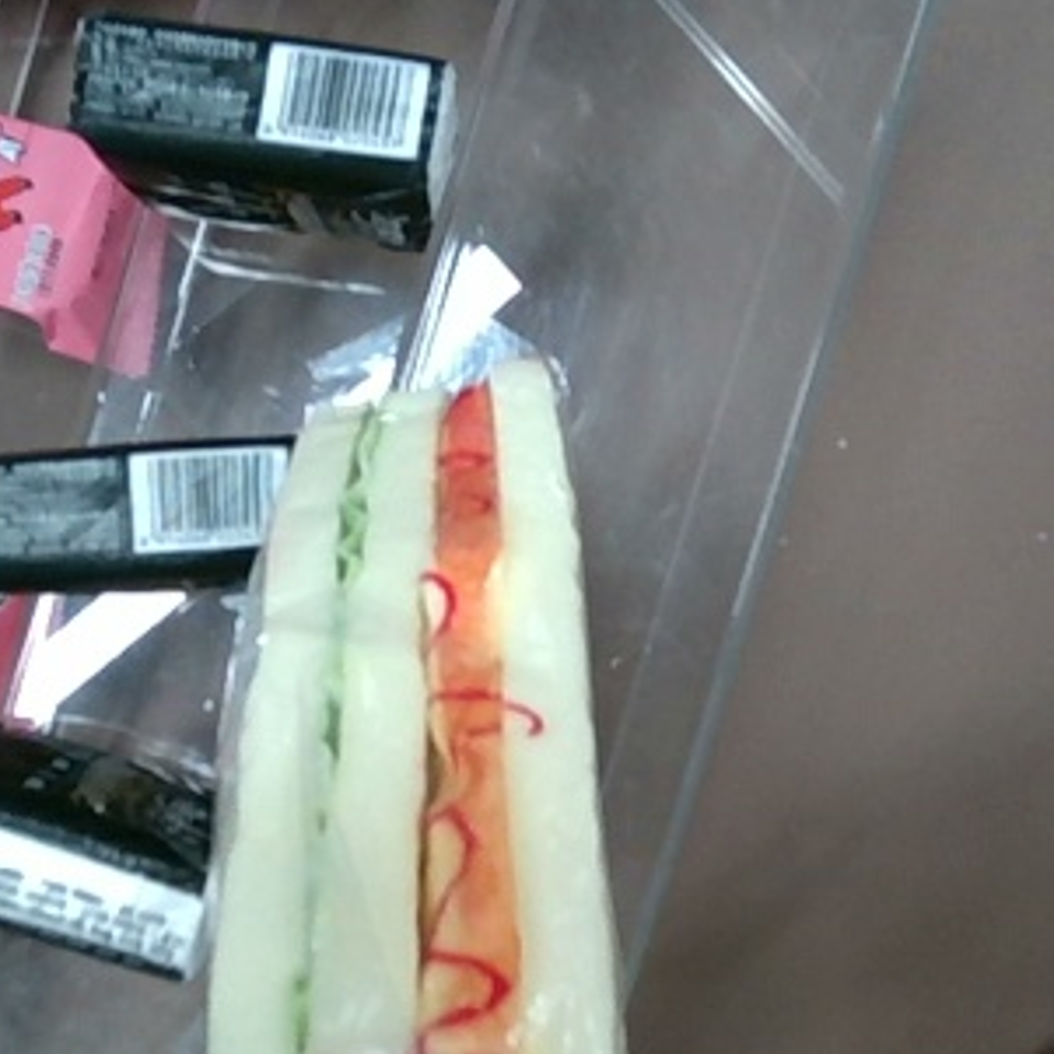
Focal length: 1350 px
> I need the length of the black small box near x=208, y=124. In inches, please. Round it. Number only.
3
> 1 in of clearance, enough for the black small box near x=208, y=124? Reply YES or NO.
NO.
